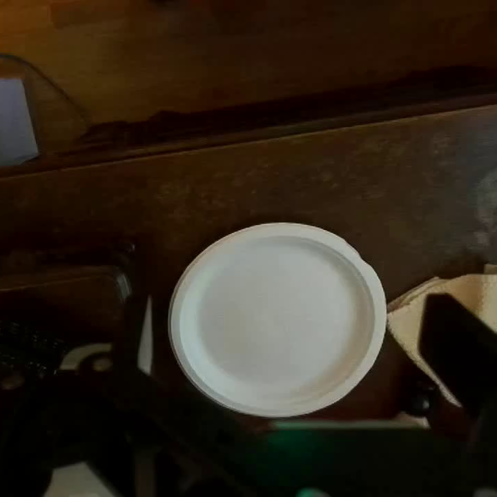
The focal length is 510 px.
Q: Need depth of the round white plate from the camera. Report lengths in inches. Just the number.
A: 24.2
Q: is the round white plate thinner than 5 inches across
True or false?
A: False.
